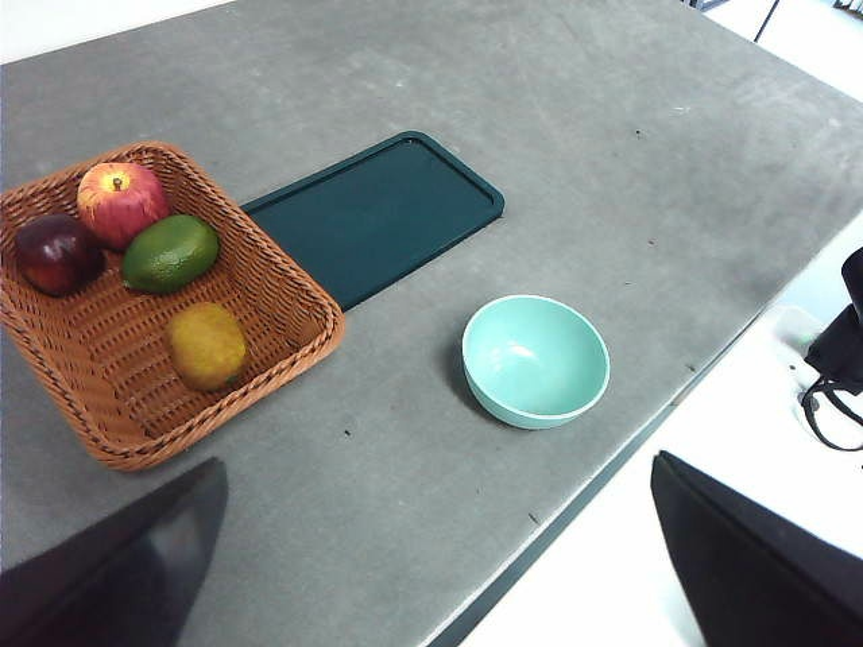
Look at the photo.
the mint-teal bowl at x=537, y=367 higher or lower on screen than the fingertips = higher
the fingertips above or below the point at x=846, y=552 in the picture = above
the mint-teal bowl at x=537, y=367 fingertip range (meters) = 0.433
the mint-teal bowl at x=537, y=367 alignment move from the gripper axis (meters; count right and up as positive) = 0.084, -0.157
